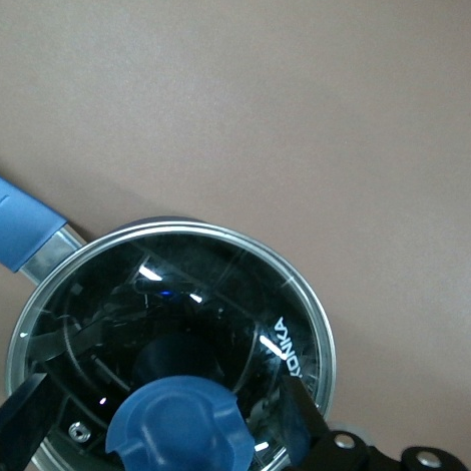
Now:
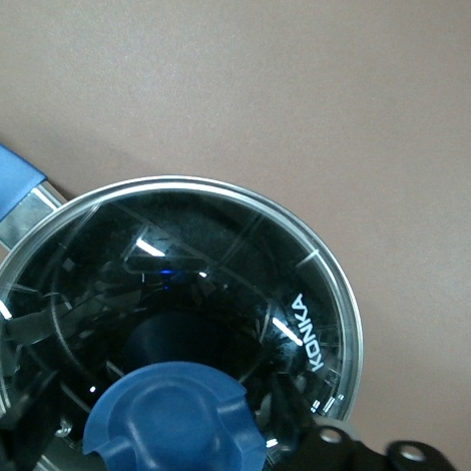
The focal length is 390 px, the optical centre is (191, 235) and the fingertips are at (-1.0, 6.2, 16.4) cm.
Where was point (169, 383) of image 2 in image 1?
[174, 393]
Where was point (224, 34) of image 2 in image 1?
[216, 89]
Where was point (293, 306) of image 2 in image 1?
[275, 327]
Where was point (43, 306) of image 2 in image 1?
[57, 327]
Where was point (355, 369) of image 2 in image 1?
[330, 376]
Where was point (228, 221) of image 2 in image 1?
[220, 252]
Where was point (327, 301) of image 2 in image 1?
[304, 320]
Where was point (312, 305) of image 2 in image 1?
[291, 326]
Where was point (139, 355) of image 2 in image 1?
[148, 370]
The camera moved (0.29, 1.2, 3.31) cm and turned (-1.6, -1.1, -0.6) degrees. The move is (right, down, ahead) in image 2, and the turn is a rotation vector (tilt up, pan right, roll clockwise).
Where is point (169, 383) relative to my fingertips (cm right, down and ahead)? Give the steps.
Same point in image 1: (174, 393)
Lens distortion: small
Corrected for the turn = (174, 393) rotated by (1.6, 1.1, 0.6) degrees = (180, 380)
Parallax in x = 180 − 169 = 11 px
Pixels from centre = 180 − 191 = -11 px
Depth = (focal length × move right − pixels from centre × move ahead) ÷ parallax = (390 × 0.29 − (-11) × 3.31) ÷ 11 = (113.1 − (-36.41)) ÷ 11 = 149.51 ÷ 11 = 13.6 cm
Right of the camera = (x − centre x) × depth ÷ focal length = (169 − 191) × 13.6 ÷ 390 = -0.8 cm
Down from the camera = (y − centre y) × depth ÷ focal length = (383 − 235) × 13.6 ÷ 390 = 5.2 cm
From the fingertips = (right, down, depth) − fingertips = (-0.8, 5.2, 13.6) − (-1.0, 6.2, 16.4) = (0.2, -1.0, -2.8) cm
Would the fingertips close on that exact spot? maybe
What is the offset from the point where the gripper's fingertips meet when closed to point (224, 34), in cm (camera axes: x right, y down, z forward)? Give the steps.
Same point in image 1: (216, 89)
Lens distortion: small
Corrected for the turn = (216, 89) rotated by (1.6, 1.1, 0.6) degrees = (225, 77)
Parallax in y = 77 − 34 = 43 px
Pixels from centre = 77 − 235 = -158 px
Depth = (focal length × move down − pixels from centre × move ahead) ÷ parallax = (390 × 1.2 − (-158) × 3.31) ÷ 43 = (468 − (-522.98)) ÷ 43 = 990.98 ÷ 43 = 23.0 cm
Right of the camera ≈ 2.0 cm
Down from the camera ≈ -12.0 cm
From the fingertips = (right, down, depth) − fingertips = (2.0, -12.0, 23.0) − (-1.0, 6.2, 16.4) = (3.0, -18.2, 6.6) cm
Would the fingertips close on that exact spot? no
